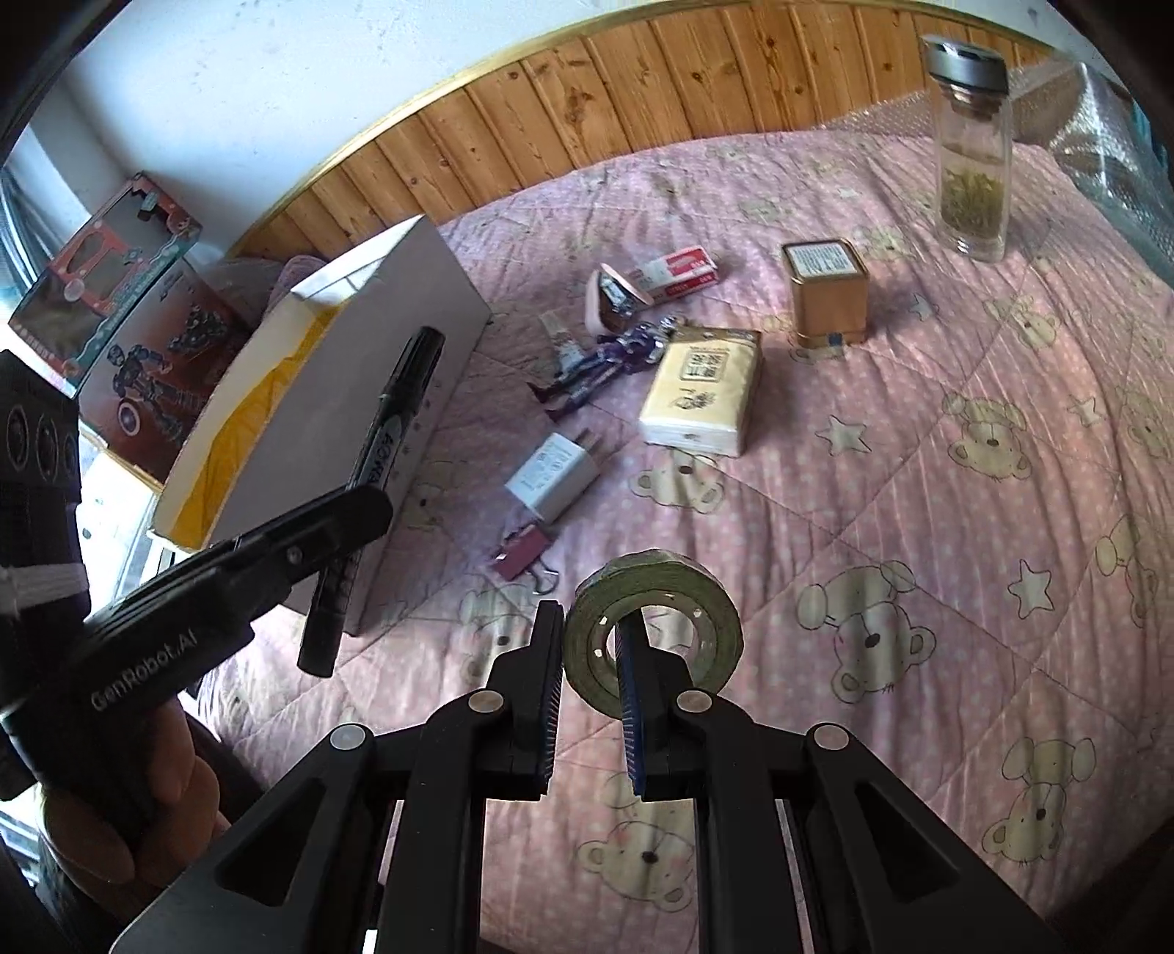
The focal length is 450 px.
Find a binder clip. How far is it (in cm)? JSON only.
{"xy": [520, 553], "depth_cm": 23.6}
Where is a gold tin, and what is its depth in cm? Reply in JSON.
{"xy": [825, 293], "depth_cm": 20.9}
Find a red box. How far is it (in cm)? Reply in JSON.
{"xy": [679, 272], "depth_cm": 29.7}
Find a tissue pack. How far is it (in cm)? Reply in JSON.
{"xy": [700, 395], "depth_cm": 22.0}
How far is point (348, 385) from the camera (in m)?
0.25
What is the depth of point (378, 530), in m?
0.14
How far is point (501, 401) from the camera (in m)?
0.32
